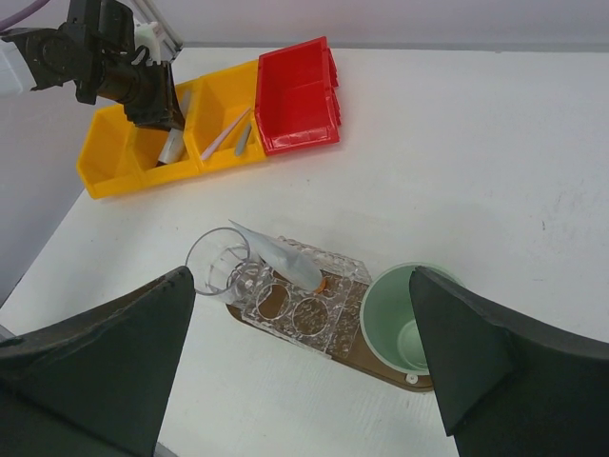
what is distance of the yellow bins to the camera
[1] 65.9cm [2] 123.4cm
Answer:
[1]
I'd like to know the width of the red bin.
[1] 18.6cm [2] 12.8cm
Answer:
[2]
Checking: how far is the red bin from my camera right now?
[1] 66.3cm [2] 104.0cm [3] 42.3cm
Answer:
[1]
